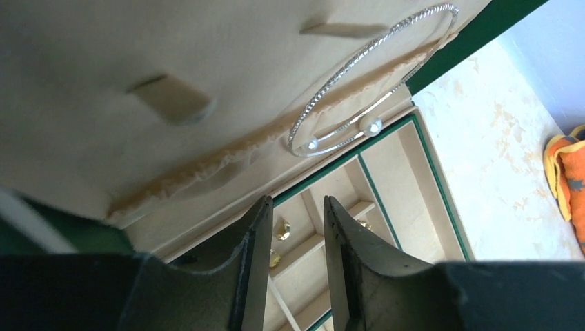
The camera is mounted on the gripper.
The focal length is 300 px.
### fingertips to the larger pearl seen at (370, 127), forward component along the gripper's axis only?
0.058 m

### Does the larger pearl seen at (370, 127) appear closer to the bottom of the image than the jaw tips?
No

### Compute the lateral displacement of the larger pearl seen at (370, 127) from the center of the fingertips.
Right 0.046 m

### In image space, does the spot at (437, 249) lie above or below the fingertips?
Below

